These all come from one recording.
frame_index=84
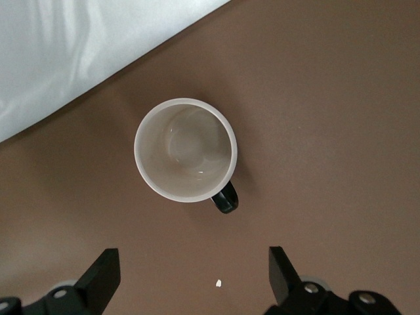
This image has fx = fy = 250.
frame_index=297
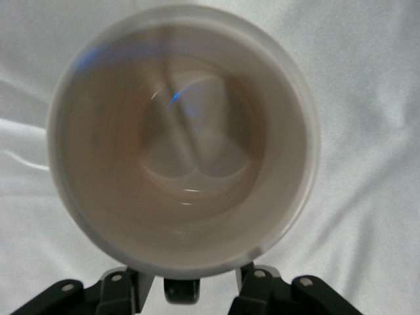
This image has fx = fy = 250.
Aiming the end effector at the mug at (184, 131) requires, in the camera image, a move up.
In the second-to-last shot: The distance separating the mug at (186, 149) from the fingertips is 0.171 m.
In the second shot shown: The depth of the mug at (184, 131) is 0.164 m.
